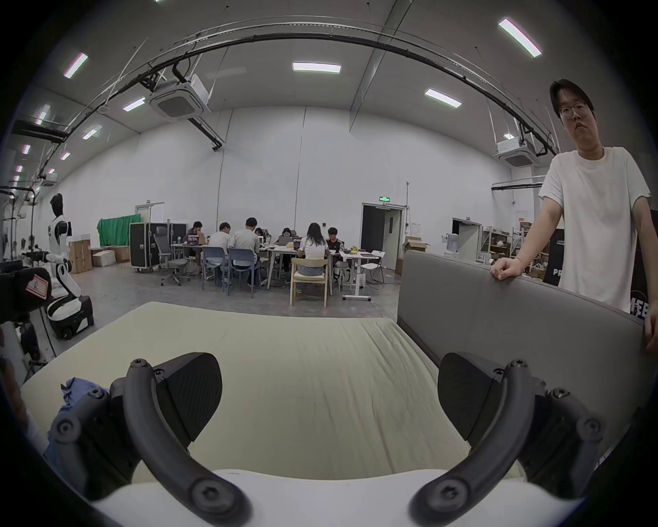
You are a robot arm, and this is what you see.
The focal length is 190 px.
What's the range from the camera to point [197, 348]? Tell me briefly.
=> Close to 0.785 metres.
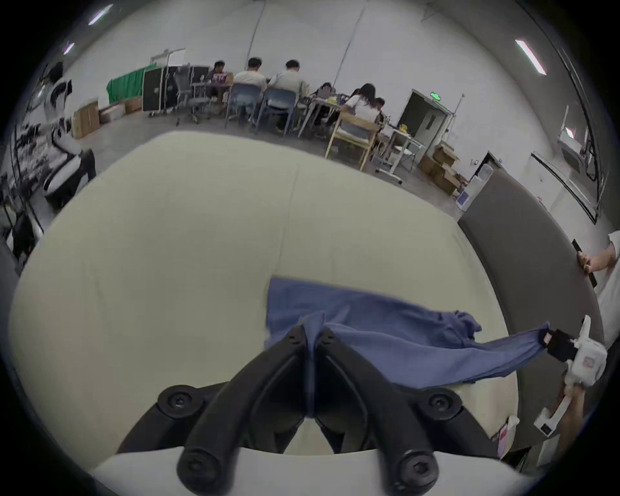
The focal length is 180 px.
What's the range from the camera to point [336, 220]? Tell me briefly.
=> Close to 0.544 metres.
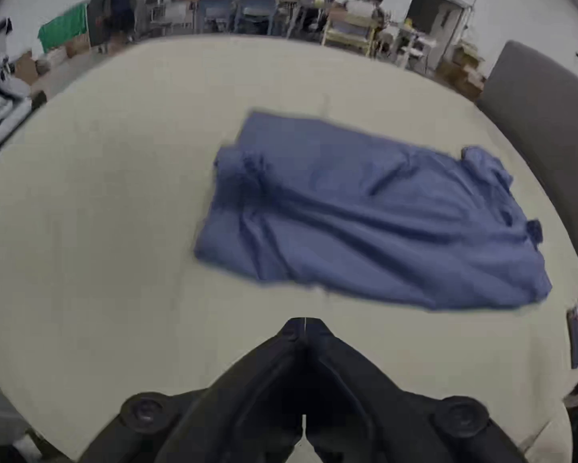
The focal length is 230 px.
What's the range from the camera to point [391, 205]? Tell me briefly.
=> Close to 0.278 metres.
